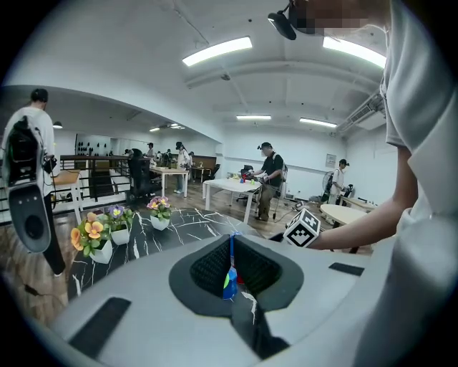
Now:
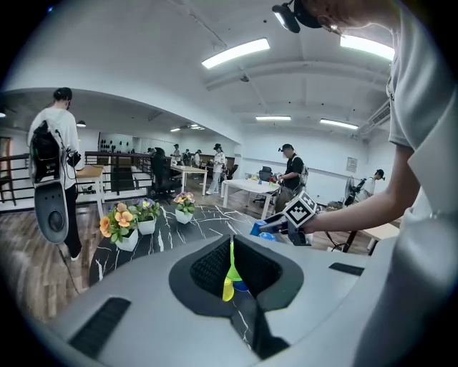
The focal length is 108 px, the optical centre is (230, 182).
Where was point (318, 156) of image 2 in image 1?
[297, 153]
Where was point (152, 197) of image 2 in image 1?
[131, 202]
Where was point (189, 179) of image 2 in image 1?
[170, 181]
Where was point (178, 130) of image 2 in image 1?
[158, 129]
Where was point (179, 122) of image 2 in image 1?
[158, 121]
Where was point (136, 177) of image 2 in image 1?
[115, 181]
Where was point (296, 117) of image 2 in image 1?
[276, 117]
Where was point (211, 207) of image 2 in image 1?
[190, 210]
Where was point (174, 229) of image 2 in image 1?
[150, 236]
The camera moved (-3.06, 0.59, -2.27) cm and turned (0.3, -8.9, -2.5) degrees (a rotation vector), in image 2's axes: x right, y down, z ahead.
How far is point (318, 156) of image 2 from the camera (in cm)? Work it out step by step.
Match in image 1: (297, 153)
Lens distortion: too large to triangulate
Depth by eye ~ 345.8 cm
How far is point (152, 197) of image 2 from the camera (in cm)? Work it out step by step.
Match in image 1: (131, 202)
Lens distortion: too large to triangulate
Depth by eye ~ 204.7 cm
